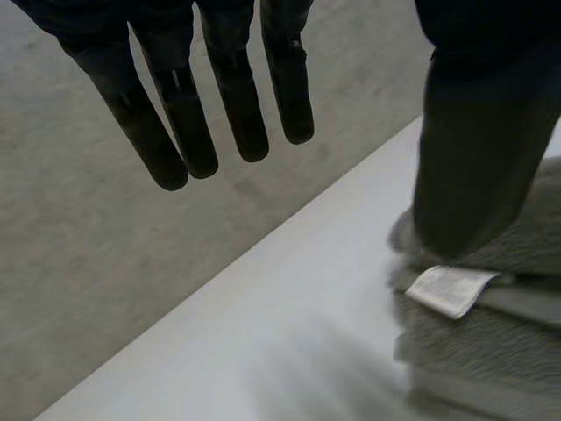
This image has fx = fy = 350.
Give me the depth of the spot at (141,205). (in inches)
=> 24.1 inches
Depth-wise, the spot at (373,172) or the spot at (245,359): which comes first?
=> the spot at (245,359)
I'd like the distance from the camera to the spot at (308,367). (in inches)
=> 15.7 inches
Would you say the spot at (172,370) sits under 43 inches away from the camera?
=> yes
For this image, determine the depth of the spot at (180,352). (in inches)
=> 20.4 inches
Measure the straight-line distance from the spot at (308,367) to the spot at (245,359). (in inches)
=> 3.7 inches
